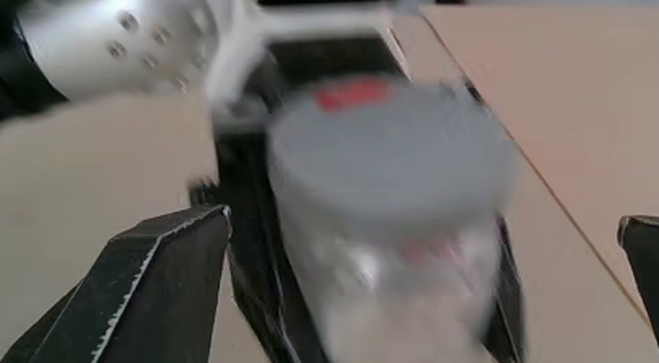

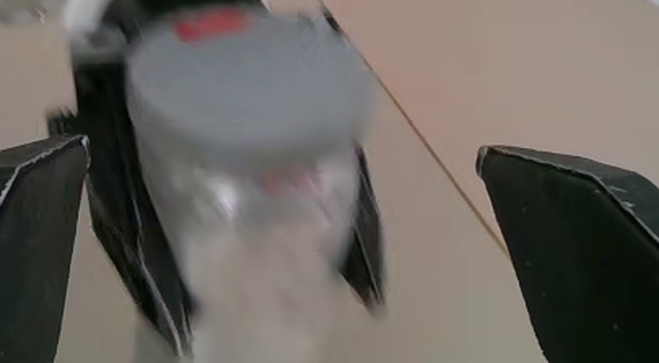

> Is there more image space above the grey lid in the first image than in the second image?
Yes.
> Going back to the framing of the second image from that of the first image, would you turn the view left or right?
Right.
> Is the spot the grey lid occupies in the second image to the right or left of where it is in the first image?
Left.
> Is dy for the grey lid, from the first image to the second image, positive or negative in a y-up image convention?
Positive.
